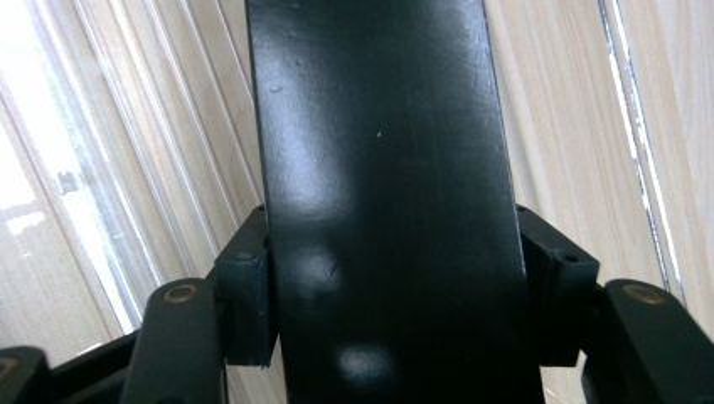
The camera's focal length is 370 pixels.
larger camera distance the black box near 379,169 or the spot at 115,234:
the spot at 115,234
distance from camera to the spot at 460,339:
0.072 meters
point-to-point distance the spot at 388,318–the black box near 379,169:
0.030 meters
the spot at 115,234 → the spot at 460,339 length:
0.119 meters
